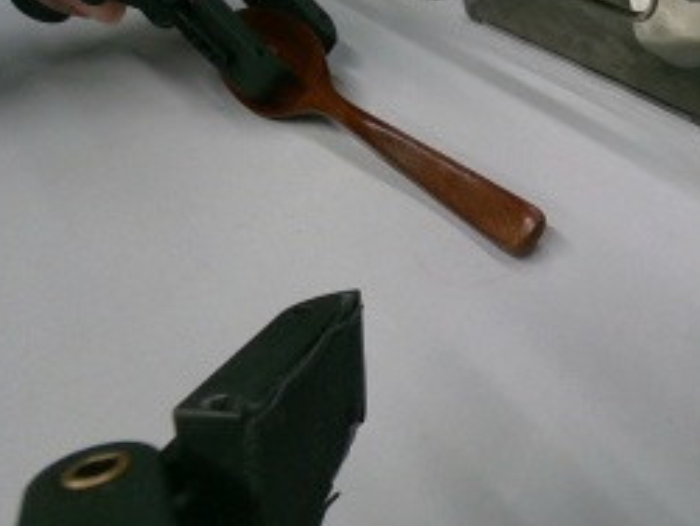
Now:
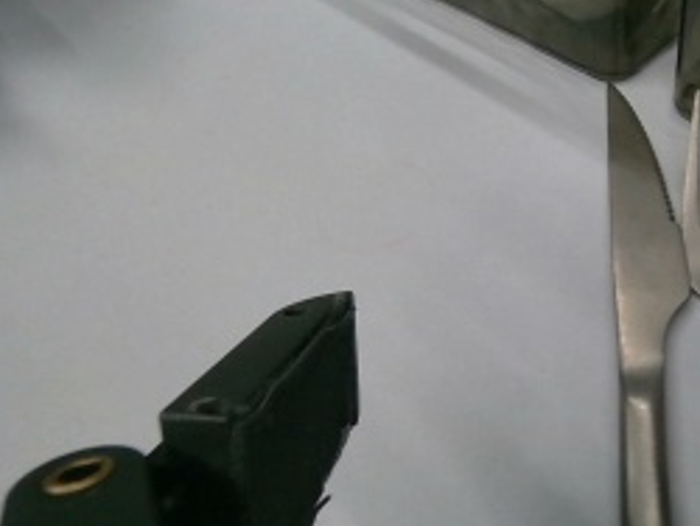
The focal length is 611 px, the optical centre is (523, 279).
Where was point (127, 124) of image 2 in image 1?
[214, 149]
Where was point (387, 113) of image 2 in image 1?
[483, 149]
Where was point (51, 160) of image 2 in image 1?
[136, 180]
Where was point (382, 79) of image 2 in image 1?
[475, 117]
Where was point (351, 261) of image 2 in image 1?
[452, 295]
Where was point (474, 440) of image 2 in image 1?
[601, 496]
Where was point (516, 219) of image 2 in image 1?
[628, 261]
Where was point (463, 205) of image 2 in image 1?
[569, 244]
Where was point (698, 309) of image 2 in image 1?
out of view
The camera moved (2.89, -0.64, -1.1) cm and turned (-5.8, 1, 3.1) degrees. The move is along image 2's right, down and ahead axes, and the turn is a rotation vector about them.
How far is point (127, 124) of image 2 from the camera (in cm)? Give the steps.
In image 1: (214, 149)
Lens distortion: small
With the camera's turn undone = (214, 149) rotated by (5.8, -1, -3.1) degrees = (184, 99)
Disparity in x = 184 - 127 = 57 px
Pixels from centre = 184 - 523 = -339 px
Depth = (focal length · move right - pixels from centre · move ahead) / disparity = (611 · 2.89 - (-339) · (-1.1)) / 57 = (1765.79 - 372.9) / 57 = 1392.89 / 57 = 24.4 cm
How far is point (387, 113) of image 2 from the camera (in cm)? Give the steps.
In image 1: (483, 149)
Lens distortion: small
With the camera's turn undone = (483, 149) rotated by (5.8, -1, -3.1) degrees = (462, 85)
Disparity in x = 462 - 387 = 75 px
Pixels from centre = 462 - 523 = -61 px
Depth = (focal length · move right - pixels from centre · move ahead) / disparity = (611 · 2.89 - (-61) · (-1.1)) / 75 = (1765.79 - 67.1) / 75 = 1698.69 / 75 = 22.6 cm
